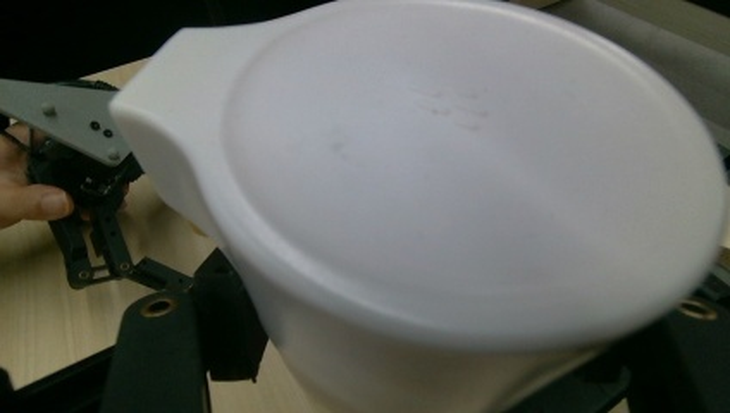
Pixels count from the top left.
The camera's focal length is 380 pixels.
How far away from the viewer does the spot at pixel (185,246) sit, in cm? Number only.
29.6

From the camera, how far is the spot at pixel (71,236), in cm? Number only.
25.0

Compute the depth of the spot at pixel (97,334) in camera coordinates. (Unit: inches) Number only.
10.0

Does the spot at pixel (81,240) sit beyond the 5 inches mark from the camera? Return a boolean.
True

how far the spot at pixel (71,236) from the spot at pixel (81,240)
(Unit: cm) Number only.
0.6

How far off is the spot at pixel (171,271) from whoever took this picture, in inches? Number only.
10.8

